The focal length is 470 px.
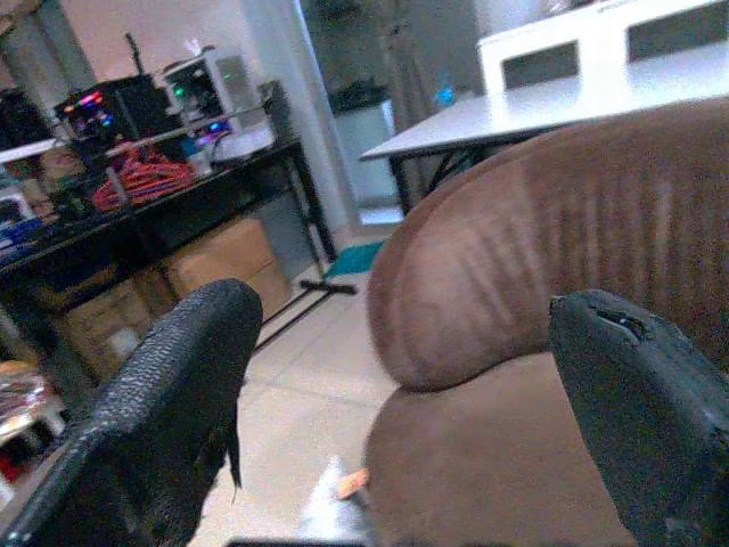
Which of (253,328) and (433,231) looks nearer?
(253,328)

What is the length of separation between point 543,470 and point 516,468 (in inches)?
1.28

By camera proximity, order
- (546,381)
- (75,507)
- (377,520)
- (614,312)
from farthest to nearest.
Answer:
(546,381) > (377,520) > (614,312) > (75,507)

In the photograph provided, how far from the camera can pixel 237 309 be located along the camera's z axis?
8.7cm

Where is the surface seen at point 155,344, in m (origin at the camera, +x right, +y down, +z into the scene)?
(-0.032, 0.011, 0.070)

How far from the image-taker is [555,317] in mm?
99

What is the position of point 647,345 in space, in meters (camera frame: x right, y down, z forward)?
(0.043, 0.011, 0.071)

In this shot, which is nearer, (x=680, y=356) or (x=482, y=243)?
(x=680, y=356)

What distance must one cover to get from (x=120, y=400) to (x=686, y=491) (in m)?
0.08

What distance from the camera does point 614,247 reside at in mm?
705

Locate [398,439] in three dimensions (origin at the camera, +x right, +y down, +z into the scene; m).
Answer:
(0.045, 0.257, 0.711)

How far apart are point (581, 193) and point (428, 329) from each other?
1.067 feet

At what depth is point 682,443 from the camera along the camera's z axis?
0.06 metres

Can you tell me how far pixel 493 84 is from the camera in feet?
4.83

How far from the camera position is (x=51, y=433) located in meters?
1.55

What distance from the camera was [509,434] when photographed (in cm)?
63.4

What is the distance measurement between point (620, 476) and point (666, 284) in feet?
2.33

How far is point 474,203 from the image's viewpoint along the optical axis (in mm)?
788

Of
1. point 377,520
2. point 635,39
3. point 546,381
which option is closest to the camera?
point 377,520

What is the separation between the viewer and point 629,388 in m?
0.07

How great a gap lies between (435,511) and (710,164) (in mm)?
589

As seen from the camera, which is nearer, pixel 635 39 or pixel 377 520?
pixel 377 520

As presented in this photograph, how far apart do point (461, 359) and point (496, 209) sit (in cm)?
26.0
